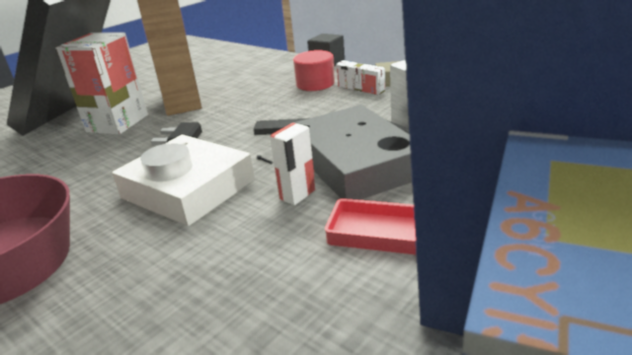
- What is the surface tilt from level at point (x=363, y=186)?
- 90 degrees.
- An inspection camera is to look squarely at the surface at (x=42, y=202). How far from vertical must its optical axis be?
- 72 degrees.
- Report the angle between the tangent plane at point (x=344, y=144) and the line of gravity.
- 90 degrees.
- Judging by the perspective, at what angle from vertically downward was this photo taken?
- 60 degrees.
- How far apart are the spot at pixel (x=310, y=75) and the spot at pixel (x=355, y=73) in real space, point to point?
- 5.1 cm.
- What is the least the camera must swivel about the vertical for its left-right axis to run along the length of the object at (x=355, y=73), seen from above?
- 41 degrees.
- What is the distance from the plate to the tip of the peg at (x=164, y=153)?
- 1.4 cm.
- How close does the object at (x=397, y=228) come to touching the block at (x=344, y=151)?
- 1.0 cm.
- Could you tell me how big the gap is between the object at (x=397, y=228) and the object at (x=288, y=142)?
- 3.4 cm.
